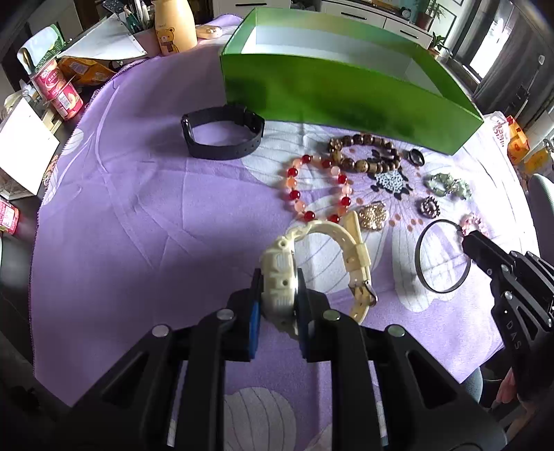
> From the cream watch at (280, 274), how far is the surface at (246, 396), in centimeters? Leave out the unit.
9.7
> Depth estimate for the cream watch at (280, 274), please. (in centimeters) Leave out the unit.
9.4
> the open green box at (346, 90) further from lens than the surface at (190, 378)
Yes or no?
yes
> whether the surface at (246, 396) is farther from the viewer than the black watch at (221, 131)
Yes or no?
no
